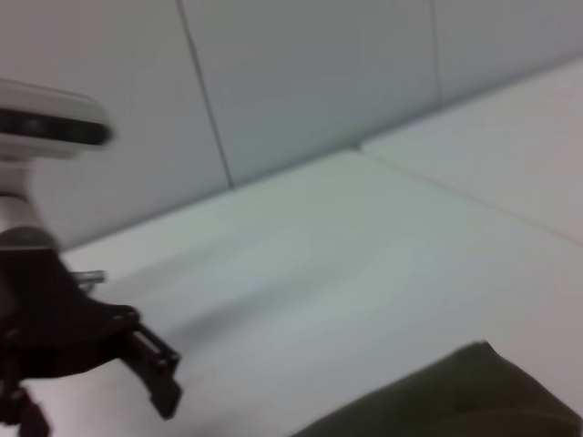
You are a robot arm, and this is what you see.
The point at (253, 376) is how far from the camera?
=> Around 46.3 centimetres.
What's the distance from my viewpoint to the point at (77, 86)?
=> Somewhere near 72.1 centimetres.
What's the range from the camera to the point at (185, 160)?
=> Depth: 81.3 centimetres.
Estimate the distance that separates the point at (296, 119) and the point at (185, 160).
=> About 18.5 centimetres apart.
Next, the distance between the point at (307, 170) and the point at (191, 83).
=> roughly 21.7 centimetres
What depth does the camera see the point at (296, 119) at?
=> It's 86.4 centimetres away.
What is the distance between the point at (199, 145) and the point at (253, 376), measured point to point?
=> About 43.8 centimetres.
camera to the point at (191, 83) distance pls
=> The camera is 77.9 centimetres from the point at (191, 83).
